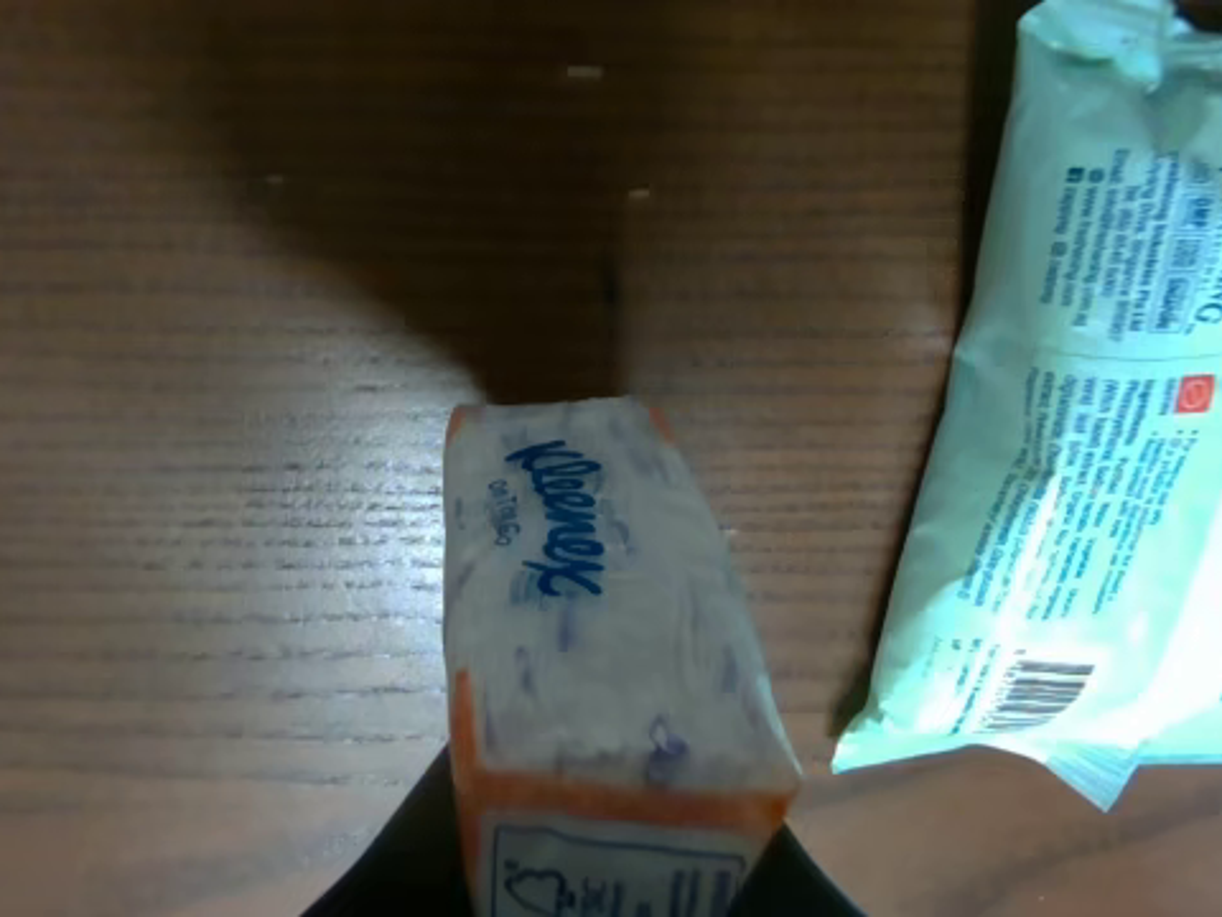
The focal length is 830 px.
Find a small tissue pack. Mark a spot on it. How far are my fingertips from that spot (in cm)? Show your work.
Where the fingertips would meet: at (564, 751), depth ≈ 9.5 cm
Small tissue pack: at (604, 599), depth ≈ 6.8 cm
Forward = object depth − fingertip depth = 6.8 − 9.5 = -2.7 cm
Right of the fingertips ≈ 0.4 cm
Down from the fingertips ≈ -2.2 cm
Distance = √(forward² + right² + down²) = √((-2.7)² + 0.4² + (-2.2)²) = 3.5 cm
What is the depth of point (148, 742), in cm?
15.0
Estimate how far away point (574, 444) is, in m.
0.08
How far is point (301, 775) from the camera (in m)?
0.16
